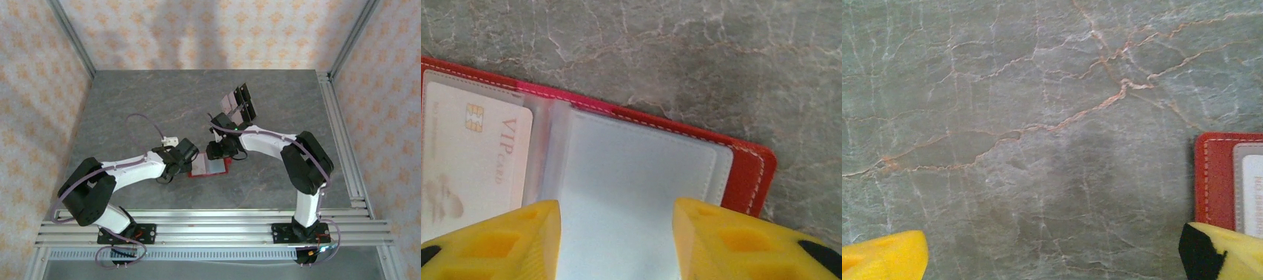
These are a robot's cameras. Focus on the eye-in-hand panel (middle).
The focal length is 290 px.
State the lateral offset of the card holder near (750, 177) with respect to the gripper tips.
0.048 m right
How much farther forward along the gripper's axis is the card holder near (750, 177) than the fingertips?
~0.011 m
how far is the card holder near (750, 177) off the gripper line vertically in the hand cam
0.004 m up
